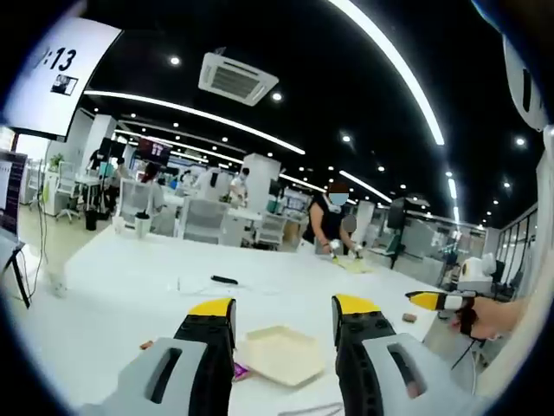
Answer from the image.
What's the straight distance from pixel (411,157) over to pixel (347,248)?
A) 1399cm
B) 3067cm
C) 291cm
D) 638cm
C)
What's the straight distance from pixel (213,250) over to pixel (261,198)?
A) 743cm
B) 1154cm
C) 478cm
C)
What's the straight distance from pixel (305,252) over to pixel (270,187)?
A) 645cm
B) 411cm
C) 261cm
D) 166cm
C)
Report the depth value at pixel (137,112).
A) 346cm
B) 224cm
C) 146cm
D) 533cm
A)
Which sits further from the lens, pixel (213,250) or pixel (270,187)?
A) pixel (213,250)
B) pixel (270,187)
B)
